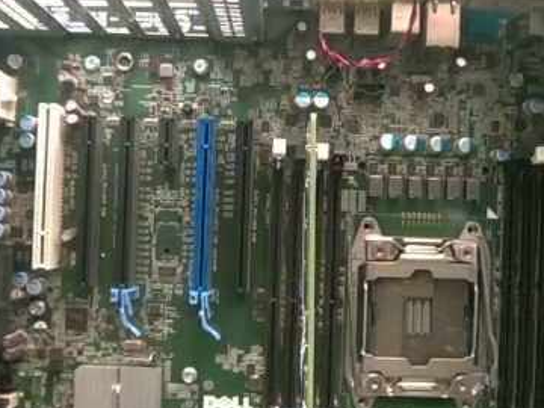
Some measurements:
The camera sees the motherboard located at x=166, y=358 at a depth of 31.7 centimeters.
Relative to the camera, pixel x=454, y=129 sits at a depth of 31.9 centimeters.
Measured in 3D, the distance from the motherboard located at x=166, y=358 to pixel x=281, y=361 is 6.1 centimeters.
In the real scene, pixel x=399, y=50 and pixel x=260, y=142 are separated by 8.8 centimeters, point to point.
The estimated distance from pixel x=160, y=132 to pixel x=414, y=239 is 14.6 centimeters.
